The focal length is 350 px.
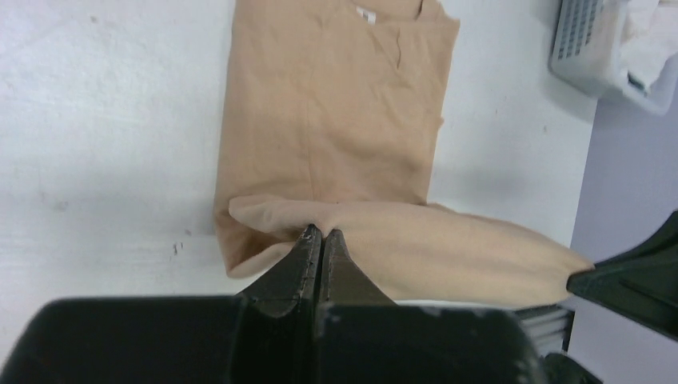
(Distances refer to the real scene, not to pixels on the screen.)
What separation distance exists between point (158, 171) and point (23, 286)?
0.116 meters

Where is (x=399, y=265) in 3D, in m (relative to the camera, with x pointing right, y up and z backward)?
(0.034, -0.037, -0.188)

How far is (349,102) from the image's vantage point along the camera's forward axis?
35.8 cm

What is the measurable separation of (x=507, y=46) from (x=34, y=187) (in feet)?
1.853

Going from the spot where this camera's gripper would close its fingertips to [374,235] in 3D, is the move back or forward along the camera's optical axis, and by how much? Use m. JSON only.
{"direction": "forward", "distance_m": 0.027}

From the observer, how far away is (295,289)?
82 mm

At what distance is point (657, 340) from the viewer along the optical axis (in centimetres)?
61.4

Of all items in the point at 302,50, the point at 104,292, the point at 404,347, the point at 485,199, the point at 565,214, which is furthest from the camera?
the point at 565,214

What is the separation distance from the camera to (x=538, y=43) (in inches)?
21.18

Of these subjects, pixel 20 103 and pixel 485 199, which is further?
pixel 485 199

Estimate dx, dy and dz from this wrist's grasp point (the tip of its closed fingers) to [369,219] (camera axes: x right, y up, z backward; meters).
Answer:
(0.022, 0.005, -0.027)

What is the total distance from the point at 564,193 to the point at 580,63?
246 millimetres

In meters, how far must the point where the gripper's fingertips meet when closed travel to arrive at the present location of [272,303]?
0.079

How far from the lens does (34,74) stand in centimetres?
22.4

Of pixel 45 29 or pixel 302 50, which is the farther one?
pixel 302 50

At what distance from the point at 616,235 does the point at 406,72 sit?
1.831ft

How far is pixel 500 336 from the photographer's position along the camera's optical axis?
3.1cm

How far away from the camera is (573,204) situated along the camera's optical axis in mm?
680

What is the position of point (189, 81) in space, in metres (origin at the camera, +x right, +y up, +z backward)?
(-0.118, 0.092, -0.274)

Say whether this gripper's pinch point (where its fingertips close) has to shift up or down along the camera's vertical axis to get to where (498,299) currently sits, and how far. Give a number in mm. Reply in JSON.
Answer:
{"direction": "down", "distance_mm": 58}

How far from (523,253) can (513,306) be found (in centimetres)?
5.0

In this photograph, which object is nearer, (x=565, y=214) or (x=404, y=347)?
(x=404, y=347)

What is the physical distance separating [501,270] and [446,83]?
27.7 cm

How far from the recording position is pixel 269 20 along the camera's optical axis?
30.3 centimetres

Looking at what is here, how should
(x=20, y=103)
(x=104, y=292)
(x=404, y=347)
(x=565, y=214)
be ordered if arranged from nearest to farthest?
(x=404, y=347)
(x=20, y=103)
(x=104, y=292)
(x=565, y=214)

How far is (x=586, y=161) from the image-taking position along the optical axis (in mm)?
684

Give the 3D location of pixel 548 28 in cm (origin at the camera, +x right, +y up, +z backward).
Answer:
(33.7, 26.8, -54.6)
